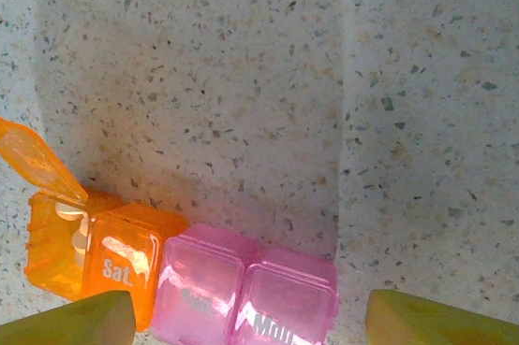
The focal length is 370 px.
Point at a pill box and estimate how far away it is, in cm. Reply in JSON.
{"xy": [208, 258], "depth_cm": 11.6}
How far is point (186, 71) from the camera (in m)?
0.134
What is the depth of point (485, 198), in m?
0.111
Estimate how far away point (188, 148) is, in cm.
13.8
